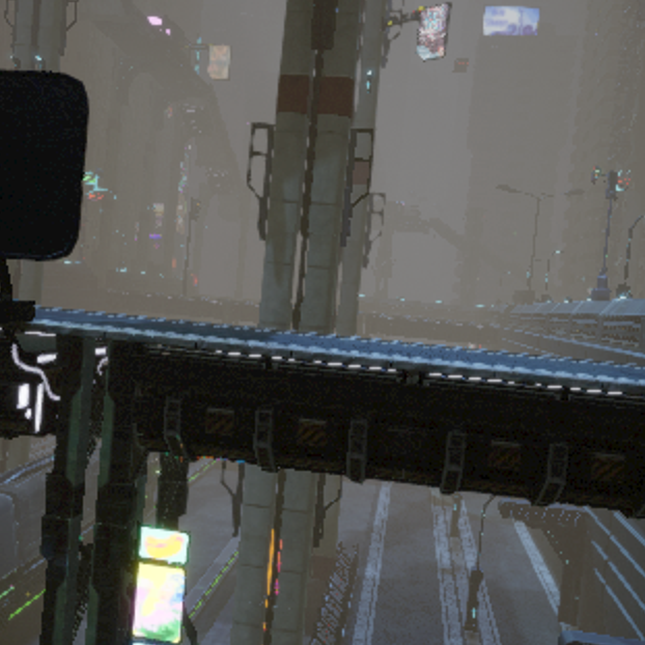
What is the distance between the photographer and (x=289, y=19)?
19263 millimetres

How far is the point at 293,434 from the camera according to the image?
939 centimetres

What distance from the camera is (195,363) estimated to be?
931 cm

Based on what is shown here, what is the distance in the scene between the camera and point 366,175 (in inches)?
1169

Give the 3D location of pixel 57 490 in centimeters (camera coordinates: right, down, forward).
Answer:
(-411, 260, 1024)

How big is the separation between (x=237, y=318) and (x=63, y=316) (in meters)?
55.0

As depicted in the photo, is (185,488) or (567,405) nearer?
(567,405)

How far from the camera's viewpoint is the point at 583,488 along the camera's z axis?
30.7 ft

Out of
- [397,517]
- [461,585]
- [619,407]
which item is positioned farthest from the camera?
[397,517]

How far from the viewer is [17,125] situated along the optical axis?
7.30 m

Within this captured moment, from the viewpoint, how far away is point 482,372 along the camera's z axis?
806 cm

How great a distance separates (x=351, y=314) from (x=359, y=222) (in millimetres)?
4110

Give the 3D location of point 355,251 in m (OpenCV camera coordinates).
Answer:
(1.48, -3.15, 29.85)

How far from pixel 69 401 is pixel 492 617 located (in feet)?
79.3

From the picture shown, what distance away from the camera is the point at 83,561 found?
37.9 ft

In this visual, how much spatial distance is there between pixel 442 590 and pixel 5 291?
89.3ft

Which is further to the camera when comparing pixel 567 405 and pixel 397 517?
pixel 397 517

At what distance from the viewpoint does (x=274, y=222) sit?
63.7ft

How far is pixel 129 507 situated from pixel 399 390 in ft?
15.1

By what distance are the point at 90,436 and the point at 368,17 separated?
24.8 metres

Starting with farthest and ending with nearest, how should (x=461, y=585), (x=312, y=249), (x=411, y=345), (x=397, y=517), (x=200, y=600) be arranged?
1. (x=397, y=517)
2. (x=461, y=585)
3. (x=200, y=600)
4. (x=312, y=249)
5. (x=411, y=345)

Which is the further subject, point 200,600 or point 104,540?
point 200,600

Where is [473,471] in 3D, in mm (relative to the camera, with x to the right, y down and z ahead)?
(2118, 2099, 9298)
